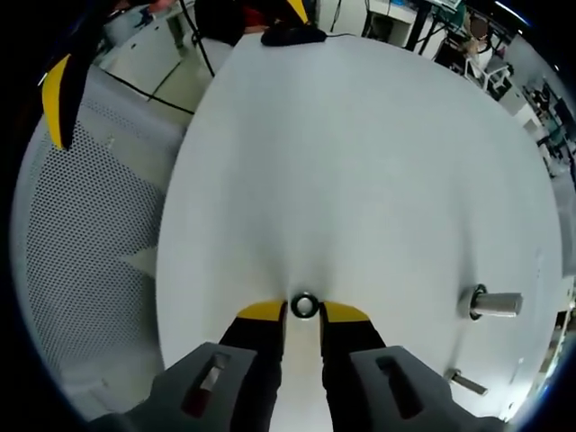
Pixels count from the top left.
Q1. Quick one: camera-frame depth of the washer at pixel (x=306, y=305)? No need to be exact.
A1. 0.12 m

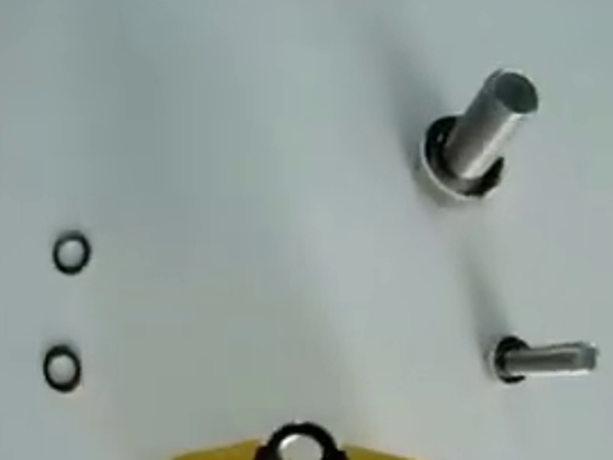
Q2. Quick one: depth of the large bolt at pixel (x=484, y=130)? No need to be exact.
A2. 0.15 m

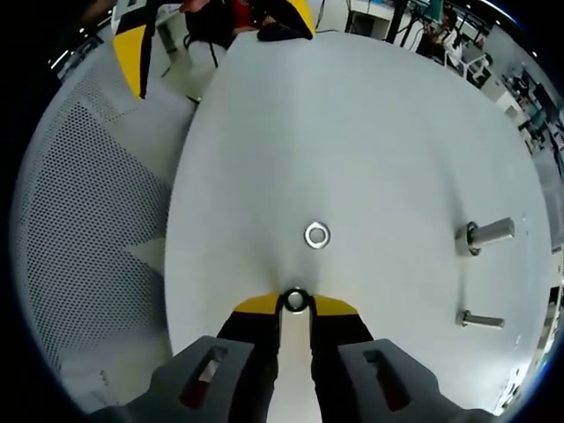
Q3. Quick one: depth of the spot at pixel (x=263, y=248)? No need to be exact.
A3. 0.13 m

